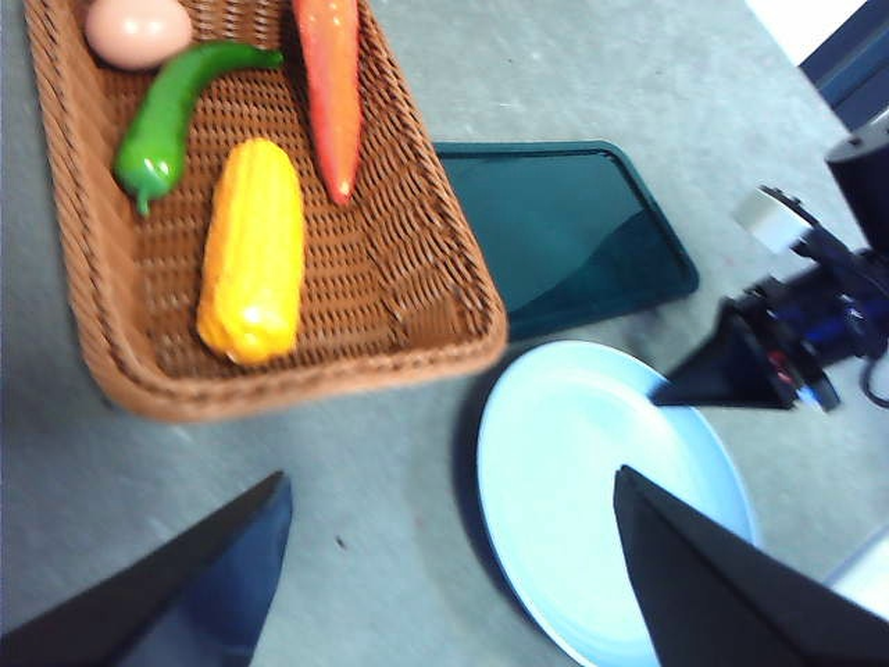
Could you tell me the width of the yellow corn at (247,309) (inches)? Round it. I'd estimate 2 inches.
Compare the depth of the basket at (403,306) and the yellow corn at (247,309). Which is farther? The basket lies farther out.
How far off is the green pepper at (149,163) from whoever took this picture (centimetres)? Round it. It's 32 centimetres away.
